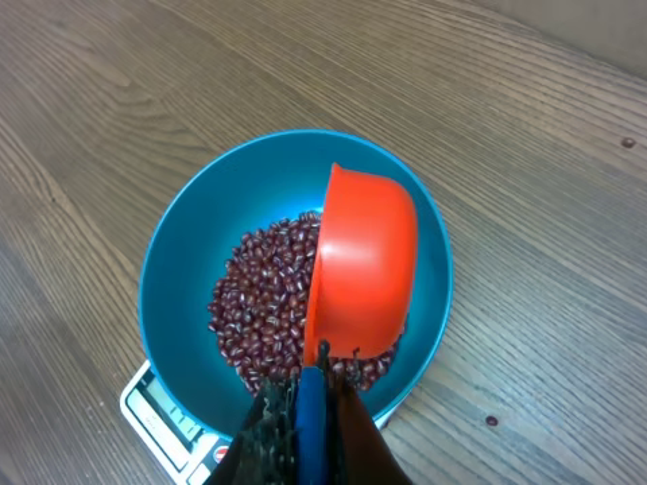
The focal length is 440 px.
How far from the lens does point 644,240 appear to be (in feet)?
0.942

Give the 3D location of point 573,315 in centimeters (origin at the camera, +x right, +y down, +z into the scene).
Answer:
(16.1, 4.7, 28.1)

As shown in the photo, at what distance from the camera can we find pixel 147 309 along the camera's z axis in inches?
9.36

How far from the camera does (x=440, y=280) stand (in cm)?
21.8

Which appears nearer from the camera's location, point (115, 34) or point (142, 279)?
point (142, 279)

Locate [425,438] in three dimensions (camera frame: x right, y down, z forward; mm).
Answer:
(64, 124, 275)

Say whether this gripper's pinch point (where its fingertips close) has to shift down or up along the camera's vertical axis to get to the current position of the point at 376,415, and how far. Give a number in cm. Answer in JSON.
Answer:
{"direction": "down", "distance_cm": 4.1}

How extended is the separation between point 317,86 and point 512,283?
0.768 ft

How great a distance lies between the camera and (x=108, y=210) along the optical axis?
394 mm

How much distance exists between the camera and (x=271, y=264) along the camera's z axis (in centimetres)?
28.2

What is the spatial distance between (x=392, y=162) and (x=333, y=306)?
0.418 feet

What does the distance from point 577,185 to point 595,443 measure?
169 millimetres

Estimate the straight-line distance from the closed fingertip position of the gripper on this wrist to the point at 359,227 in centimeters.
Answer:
4.8

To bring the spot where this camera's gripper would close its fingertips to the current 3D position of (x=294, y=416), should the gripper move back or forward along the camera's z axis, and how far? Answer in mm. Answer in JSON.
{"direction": "back", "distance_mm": 22}

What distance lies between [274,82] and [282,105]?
0.093ft

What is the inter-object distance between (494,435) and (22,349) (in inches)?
14.62

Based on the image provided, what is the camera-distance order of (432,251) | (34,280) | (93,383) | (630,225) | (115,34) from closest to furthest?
(432,251), (630,225), (93,383), (34,280), (115,34)

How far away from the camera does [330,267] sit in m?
0.119

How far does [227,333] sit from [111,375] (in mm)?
133

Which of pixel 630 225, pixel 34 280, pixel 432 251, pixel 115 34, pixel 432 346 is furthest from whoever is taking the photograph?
pixel 115 34

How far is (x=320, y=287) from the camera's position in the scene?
12.0 centimetres

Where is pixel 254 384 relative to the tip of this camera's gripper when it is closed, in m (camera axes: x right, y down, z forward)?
(-0.040, 0.049, 0.162)

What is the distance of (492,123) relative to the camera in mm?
340

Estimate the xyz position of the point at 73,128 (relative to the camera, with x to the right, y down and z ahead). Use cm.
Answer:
(-25.4, -11.6, 44.0)

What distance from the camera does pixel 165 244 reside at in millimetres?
254

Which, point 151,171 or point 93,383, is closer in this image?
point 93,383

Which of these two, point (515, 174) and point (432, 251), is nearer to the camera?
point (432, 251)
